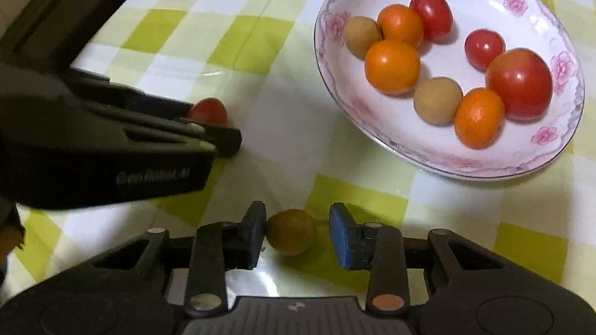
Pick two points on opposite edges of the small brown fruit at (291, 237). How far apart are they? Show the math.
Real span ~ 2.3 cm
Opposite edges: (291, 208), (291, 257)
Span in pixels = 257 - 208 = 49 px
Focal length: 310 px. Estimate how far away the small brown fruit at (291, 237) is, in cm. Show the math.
Depth = focal length * real span / span in pixels = 310 * 2.3 / 49 = 14.6 cm
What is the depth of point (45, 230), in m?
0.190
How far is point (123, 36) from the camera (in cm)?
27.4
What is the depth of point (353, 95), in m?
0.175
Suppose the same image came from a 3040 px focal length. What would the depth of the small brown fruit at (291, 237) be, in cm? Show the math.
Depth = focal length * real span / span in pixels = 3040 * 2.3 / 49 = 142.7 cm
